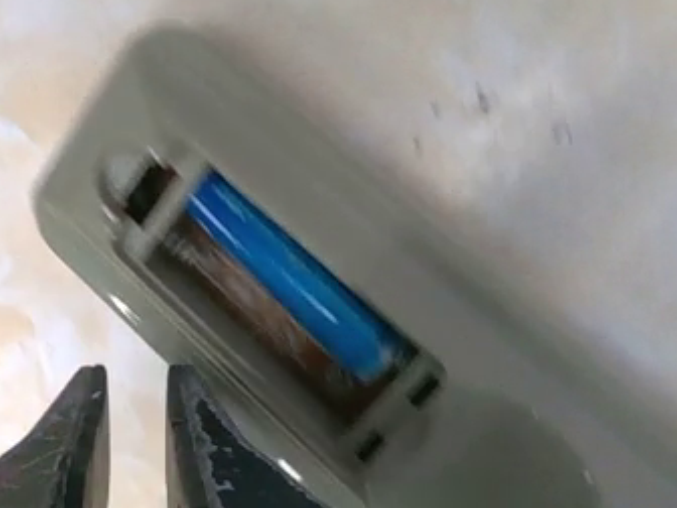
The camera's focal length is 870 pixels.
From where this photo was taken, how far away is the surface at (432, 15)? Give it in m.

0.151 m.

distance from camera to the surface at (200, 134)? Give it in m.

0.143 m.

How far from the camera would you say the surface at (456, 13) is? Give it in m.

0.150 m.

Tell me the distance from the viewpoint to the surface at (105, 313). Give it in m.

0.173 m.

